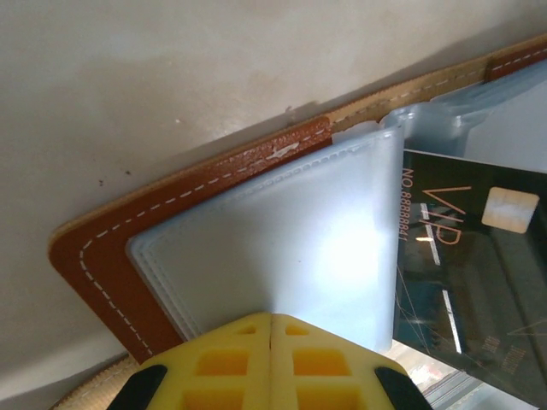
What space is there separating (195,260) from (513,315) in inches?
3.02

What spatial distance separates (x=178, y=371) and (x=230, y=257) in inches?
0.93

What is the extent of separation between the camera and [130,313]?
0.226 ft

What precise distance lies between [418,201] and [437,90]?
0.085ft

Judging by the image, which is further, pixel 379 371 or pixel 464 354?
pixel 464 354

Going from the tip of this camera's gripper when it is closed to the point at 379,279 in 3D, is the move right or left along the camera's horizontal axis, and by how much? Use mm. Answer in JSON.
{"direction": "right", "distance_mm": 32}

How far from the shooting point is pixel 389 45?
2.74 inches

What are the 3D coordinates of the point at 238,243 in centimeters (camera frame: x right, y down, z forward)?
(-0.6, 0.7, 7.0)

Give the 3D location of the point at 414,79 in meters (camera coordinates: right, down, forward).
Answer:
(0.033, -0.029, 0.074)

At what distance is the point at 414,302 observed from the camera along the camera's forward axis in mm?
101

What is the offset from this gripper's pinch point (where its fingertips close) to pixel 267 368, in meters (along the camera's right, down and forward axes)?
(-0.001, -0.004, -0.030)

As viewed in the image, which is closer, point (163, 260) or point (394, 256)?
point (163, 260)

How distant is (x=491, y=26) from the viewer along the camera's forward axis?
0.08 meters

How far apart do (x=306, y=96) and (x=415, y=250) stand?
5.3 centimetres

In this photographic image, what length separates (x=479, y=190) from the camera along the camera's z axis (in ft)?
0.23

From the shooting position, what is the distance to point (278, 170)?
0.07 m

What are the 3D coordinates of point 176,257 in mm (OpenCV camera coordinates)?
(-18, 10, 66)

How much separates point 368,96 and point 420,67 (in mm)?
17

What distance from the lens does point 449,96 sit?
0.257 ft

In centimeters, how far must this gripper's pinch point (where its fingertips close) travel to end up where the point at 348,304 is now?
2.4

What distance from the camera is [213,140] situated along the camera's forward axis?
63mm

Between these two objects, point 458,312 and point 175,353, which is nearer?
point 175,353

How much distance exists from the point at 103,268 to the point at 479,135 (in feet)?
0.29

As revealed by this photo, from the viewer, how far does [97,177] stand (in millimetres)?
57
